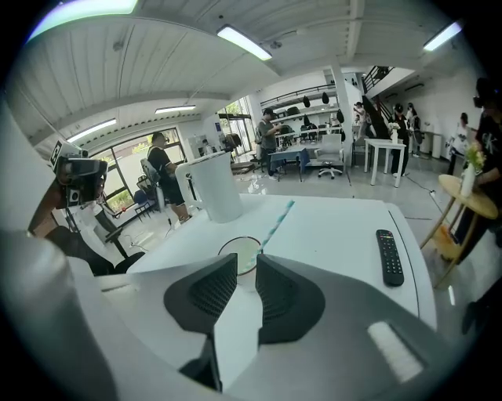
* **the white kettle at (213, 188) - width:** 20.1 cm
